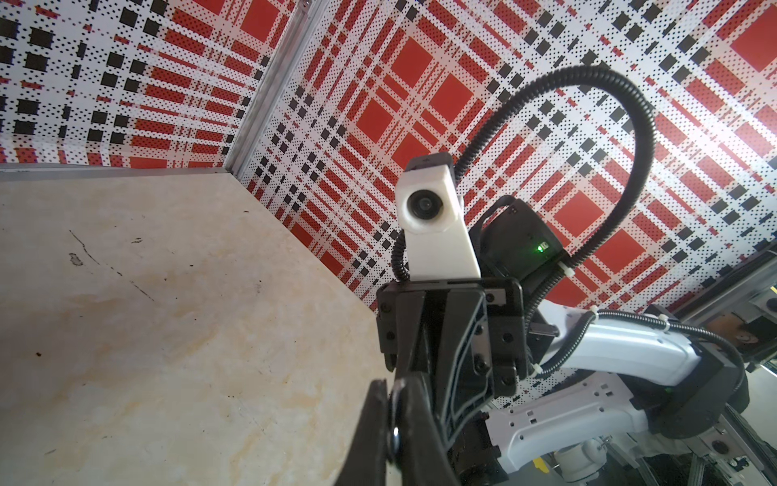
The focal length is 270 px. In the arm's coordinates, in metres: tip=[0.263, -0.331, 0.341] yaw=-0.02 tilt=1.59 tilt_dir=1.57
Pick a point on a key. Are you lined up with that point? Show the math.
Key: pixel (395, 438)
Spot straight below the gripper: below the picture
Error right in the picture ≈ -0.006 m
Error up in the picture ≈ -0.019 m, ignoring height (the point only appears above the landing spot because of the viewpoint)
Picture right, in the arm's axes = (cos(yaw), sin(yaw)) = (cos(-0.02), sin(-0.02)) = (1.000, -0.020)
Picture up, in the arm's axes = (-sin(yaw), cos(yaw)) = (0.020, 1.000)
Move = error right × picture right + error up × picture up = -0.006 × (1.000, -0.020) + (-0.019) × (0.020, 1.000) = (-0.006, -0.019) m
Target = tip + move = (0.263, -0.331) + (-0.006, -0.019) = (0.257, -0.350) m
Length of the move = √((-0.006)² + (-0.019)²) = 0.01992 m
Lined up (within 0.02 m)? 0.01992 < 0.02, so yes
